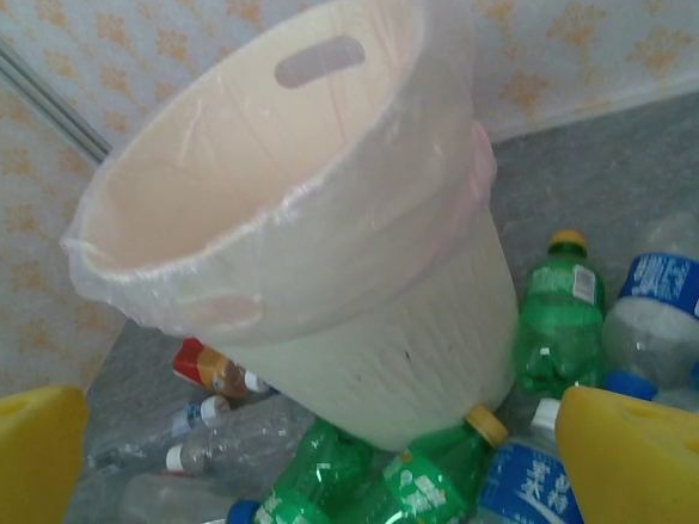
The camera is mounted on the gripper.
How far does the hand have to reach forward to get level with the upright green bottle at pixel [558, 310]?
About 0.232 meters
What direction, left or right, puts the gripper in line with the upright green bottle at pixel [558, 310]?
Right
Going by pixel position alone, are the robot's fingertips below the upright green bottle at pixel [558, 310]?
Yes
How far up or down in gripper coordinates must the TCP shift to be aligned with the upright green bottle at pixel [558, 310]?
0.141 meters down
